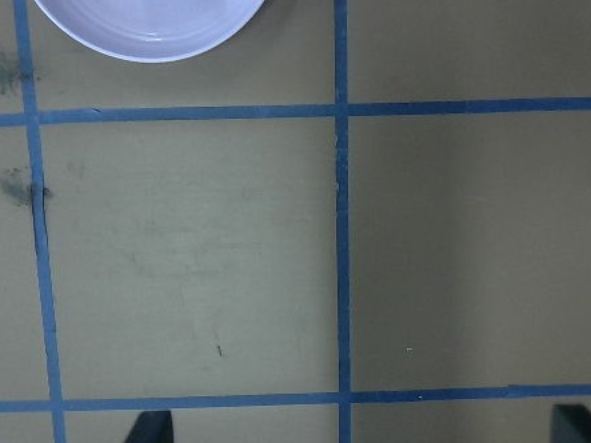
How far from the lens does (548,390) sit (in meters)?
0.521

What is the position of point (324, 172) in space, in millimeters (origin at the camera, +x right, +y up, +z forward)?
(23, 39, 488)

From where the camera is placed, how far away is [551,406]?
524 millimetres

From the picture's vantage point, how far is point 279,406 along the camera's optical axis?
52.7cm

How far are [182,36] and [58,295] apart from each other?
232mm

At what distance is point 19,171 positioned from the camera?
491mm

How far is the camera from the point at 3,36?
471 mm

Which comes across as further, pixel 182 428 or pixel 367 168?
pixel 182 428

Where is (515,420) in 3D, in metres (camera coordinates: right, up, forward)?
(0.187, -0.170, 0.527)

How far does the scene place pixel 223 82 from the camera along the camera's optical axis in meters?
0.475

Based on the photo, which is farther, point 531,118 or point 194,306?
point 194,306

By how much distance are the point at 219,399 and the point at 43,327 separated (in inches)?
6.16

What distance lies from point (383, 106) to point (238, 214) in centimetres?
14.3

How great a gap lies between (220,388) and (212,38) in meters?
0.285

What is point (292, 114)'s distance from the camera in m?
0.479

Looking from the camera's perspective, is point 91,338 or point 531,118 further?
point 91,338

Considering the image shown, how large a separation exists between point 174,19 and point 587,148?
33.7 cm

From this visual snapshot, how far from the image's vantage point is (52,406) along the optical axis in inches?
20.87

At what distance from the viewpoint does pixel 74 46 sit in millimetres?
471

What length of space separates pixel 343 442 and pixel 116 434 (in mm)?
192

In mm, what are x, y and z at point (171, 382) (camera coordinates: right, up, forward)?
(-103, -134, 524)
